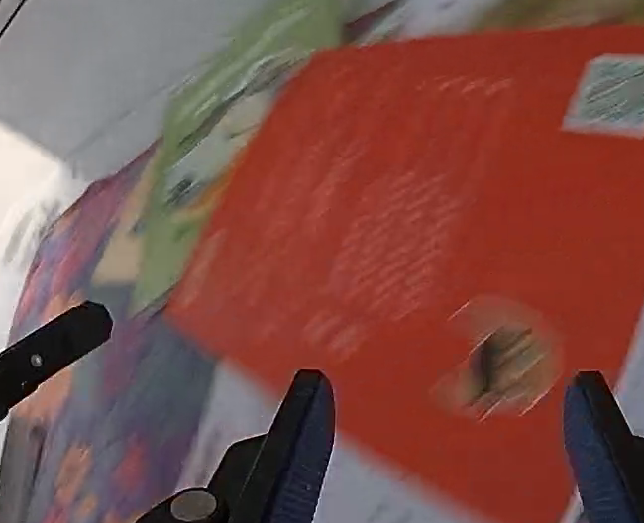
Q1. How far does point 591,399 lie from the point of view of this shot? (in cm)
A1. approx. 9.6 centimeters

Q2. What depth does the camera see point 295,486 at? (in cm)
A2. approx. 9.2 centimeters

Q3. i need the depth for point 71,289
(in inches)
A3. approx. 19.1 inches

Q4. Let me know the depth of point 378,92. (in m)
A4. approx. 0.262 meters

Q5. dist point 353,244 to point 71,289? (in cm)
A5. approx. 33.8 centimeters

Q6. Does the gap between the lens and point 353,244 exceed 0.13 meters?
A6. yes

